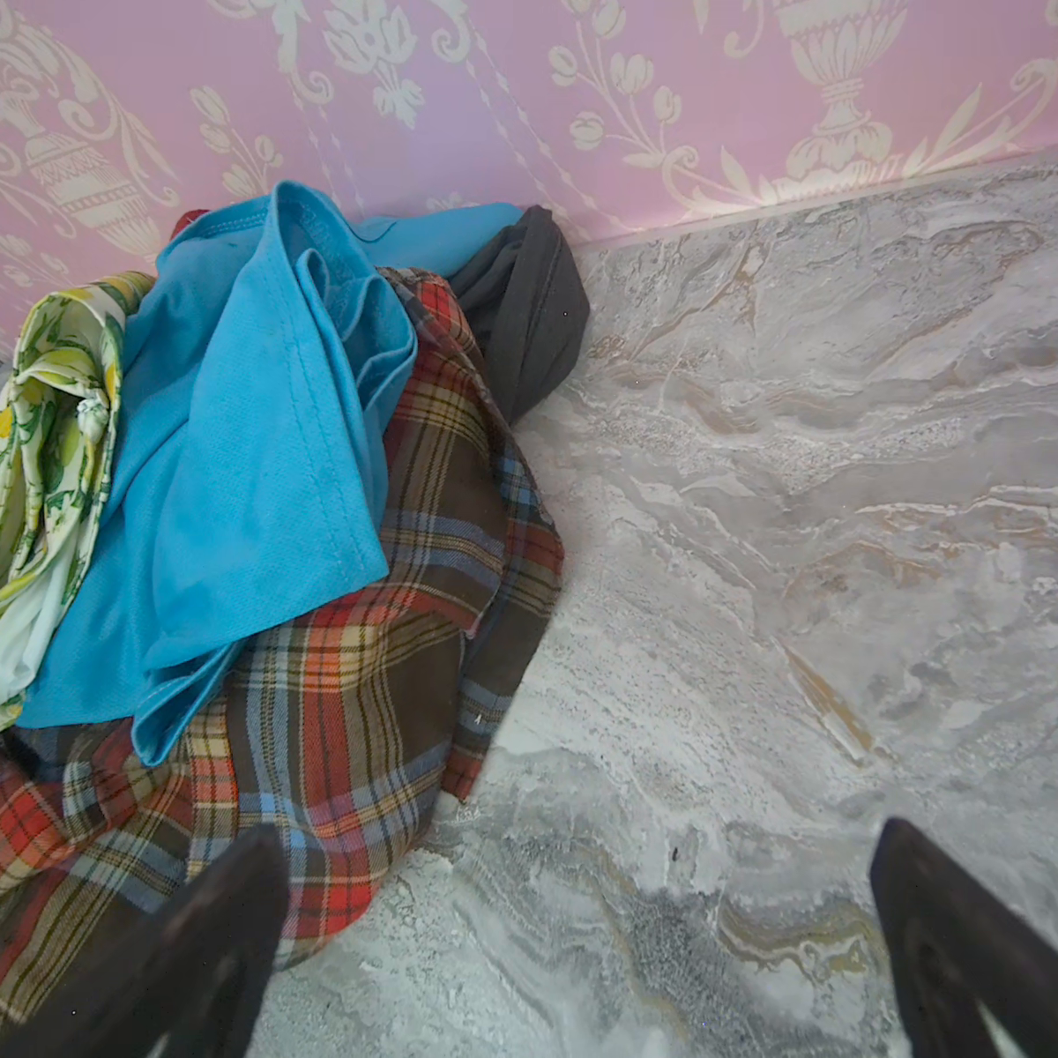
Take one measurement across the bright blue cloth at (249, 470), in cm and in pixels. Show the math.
Physical span ≈ 20.8 cm
Edge pixels: (177, 737), (325, 197)
Span in the image = sqrt((325 - 177)^2 + (737 - 197)^2) = 560 px
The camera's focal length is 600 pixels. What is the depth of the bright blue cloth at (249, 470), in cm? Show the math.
Distance from the camera = focal length * physical span / span in the image = 600 * 20.8 / 560 = 22.3 cm
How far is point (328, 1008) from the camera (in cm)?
25.4
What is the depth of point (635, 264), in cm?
41.4
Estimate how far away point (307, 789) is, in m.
0.24
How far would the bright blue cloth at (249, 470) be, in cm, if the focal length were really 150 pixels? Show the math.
Distance from the camera = focal length * physical span / span in the image = 150 * 20.8 / 560 = 5.6 cm
